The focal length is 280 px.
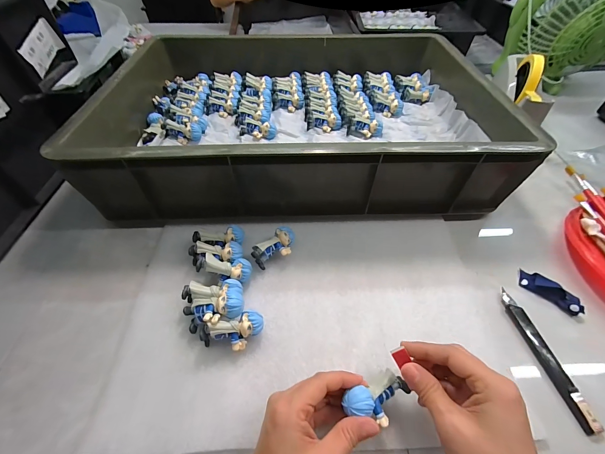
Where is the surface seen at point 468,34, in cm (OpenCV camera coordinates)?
(43.5, -50.2, 73.1)

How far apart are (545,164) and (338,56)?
1.479 feet

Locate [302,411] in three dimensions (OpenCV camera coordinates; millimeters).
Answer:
(0, 140, 212)

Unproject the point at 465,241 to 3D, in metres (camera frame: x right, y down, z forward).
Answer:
(0.229, 0.020, 0.393)

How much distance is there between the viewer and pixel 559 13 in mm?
561

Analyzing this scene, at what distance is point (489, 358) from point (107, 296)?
0.439 m

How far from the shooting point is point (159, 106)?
51.7 cm

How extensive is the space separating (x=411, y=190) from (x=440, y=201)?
44 mm

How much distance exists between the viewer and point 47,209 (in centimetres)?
42.8

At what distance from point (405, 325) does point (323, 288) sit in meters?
0.101

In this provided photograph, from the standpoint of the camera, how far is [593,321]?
31.7 centimetres

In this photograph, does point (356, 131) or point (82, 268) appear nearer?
point (82, 268)

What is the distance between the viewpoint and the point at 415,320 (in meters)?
0.319

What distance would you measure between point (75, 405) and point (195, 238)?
197 millimetres

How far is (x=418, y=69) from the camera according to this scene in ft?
2.021

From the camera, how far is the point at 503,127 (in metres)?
0.387

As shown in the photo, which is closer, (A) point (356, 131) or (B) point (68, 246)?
(B) point (68, 246)

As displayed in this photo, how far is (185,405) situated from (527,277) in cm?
41.4

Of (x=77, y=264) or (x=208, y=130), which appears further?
(x=208, y=130)

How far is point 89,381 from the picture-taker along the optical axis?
0.922ft

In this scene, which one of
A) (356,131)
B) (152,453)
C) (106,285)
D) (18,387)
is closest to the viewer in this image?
(152,453)

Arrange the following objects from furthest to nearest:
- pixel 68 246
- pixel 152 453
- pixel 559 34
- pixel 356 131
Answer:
1. pixel 559 34
2. pixel 356 131
3. pixel 68 246
4. pixel 152 453

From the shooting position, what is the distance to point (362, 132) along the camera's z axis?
49.3cm
